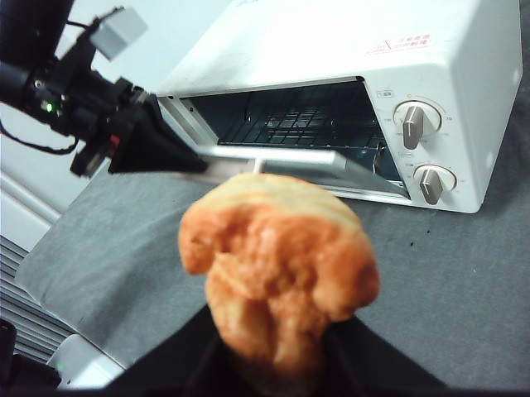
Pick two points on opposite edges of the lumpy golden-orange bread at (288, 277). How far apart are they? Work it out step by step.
Actual size: about 4.9 cm
Edge pixels: (236, 175), (321, 340)
Size in pixels = sqrt((321 - 236)^2 + (340 - 175)^2) = 186 px
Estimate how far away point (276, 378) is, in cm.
8.2
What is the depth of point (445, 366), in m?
0.319
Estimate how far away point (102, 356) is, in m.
0.513
